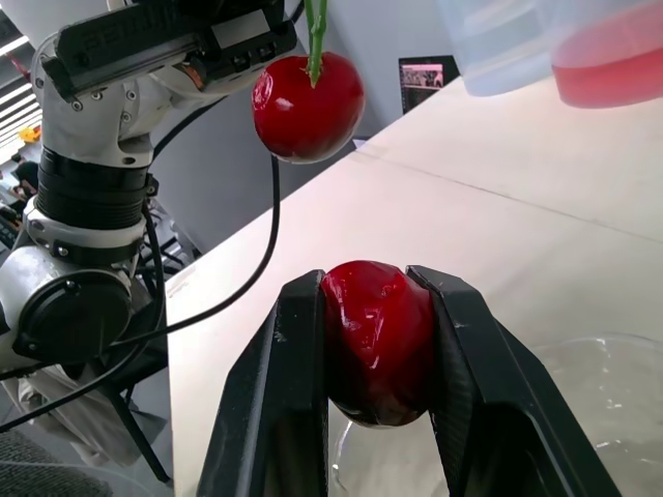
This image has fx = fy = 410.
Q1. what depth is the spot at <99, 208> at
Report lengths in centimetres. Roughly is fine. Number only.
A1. 23

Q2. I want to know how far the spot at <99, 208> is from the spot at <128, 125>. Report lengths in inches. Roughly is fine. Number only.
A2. 2

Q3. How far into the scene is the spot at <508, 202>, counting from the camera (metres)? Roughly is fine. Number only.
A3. 0.39

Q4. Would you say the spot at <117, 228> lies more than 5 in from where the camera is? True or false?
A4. true

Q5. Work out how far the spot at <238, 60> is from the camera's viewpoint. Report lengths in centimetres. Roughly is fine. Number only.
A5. 14

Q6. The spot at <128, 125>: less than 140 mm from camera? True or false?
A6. false

